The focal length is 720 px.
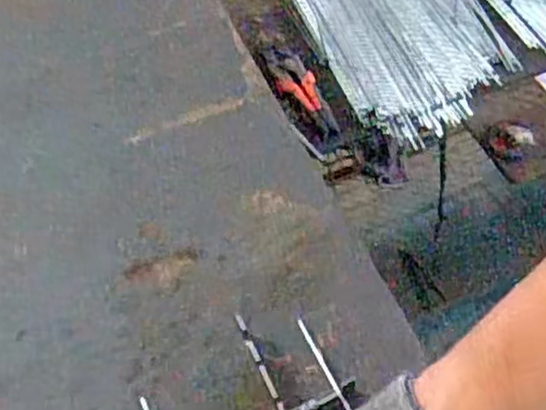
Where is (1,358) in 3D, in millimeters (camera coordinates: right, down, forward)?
(-194, 110, 601)

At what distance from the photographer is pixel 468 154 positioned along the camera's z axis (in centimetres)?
123.6

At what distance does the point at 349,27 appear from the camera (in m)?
0.94

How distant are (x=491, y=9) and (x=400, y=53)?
0.16 meters

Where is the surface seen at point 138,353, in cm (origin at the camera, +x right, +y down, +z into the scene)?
(-9.5, 10.8, 58.5)

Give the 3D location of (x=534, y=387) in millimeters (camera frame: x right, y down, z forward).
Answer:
(136, 95, 366)

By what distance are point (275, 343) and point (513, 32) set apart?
0.57 metres

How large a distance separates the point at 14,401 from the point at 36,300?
7.9 centimetres

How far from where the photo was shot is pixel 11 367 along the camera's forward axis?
0.60 metres

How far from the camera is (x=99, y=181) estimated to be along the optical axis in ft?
2.22

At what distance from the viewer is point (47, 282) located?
2.088 feet

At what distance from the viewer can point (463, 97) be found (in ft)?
2.83

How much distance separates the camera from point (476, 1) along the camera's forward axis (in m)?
0.95

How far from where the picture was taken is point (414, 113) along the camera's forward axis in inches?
33.84

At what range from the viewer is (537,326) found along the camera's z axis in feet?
1.23
